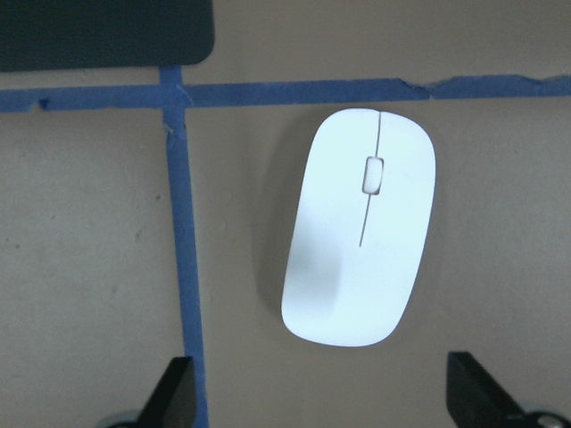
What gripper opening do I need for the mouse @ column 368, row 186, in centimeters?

5.7 cm

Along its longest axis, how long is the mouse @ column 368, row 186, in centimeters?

11.0 cm

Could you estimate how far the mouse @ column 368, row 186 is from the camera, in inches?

6.9 in

